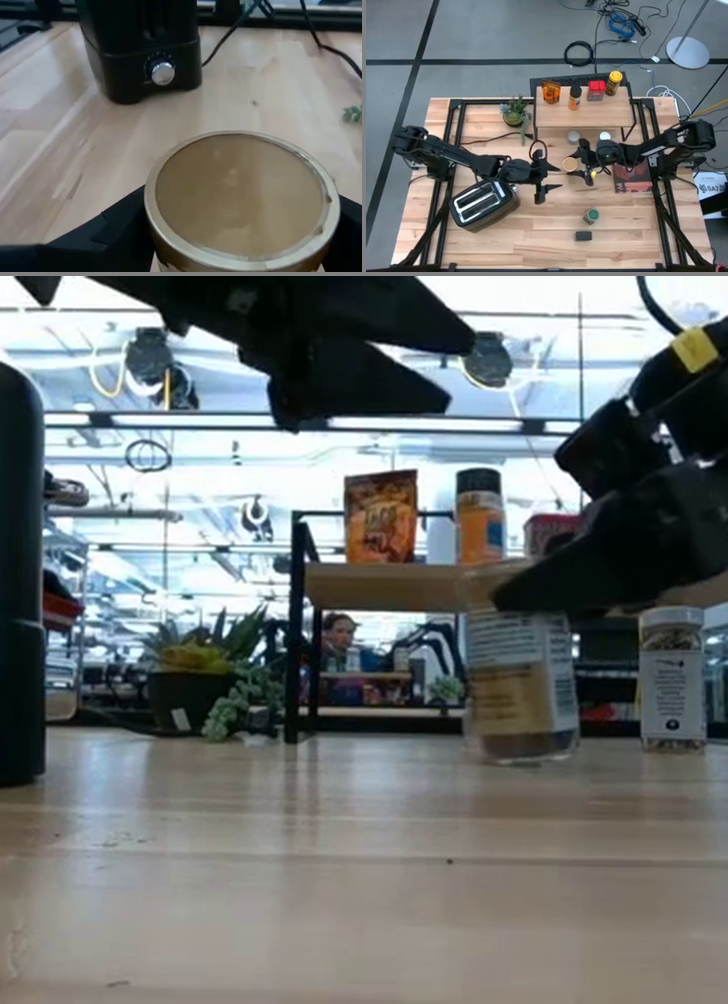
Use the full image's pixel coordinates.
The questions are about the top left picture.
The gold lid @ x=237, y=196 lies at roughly 10.8 centimeters from the camera.
